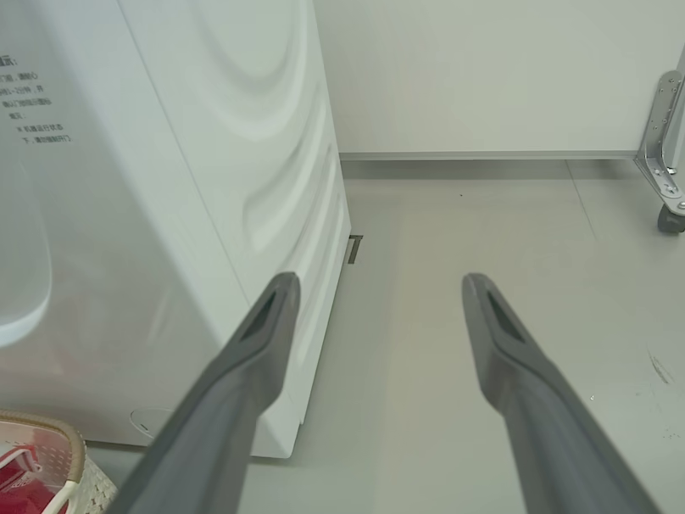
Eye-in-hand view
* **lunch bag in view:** 0.
